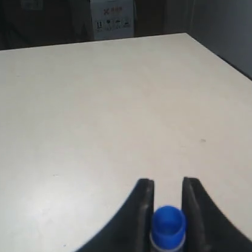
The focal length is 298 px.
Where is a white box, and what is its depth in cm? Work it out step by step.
Pixel: (111, 12)
Opposite edges: (91, 14), (133, 10)
Span in the image = sqrt((133 - 91)^2 + (14 - 10)^2) = 42 px
True span: about 20.7 cm
Depth = focal length * true span / span in the image = 298 * 20.7 / 42 = 146.9 cm
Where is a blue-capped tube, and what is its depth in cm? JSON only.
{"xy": [169, 225], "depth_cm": 9.9}
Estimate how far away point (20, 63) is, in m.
0.578
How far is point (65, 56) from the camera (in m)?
0.621
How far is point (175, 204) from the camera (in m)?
0.341
